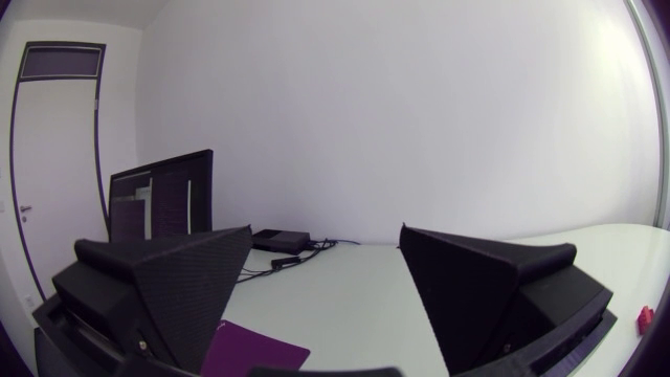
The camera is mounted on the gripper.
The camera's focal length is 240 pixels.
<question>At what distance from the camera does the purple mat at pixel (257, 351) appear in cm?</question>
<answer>Depth: 36 cm.</answer>
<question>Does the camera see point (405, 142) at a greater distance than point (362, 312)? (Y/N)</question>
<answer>Y.</answer>
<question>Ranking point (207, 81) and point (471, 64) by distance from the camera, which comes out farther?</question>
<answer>That would be point (207, 81).</answer>
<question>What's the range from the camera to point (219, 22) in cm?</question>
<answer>It's about 111 cm away.</answer>
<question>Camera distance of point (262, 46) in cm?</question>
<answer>Point (262, 46) sits about 100 cm away.</answer>
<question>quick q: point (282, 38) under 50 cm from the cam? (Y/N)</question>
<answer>N.</answer>
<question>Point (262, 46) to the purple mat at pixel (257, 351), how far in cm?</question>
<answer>About 116 cm apart.</answer>
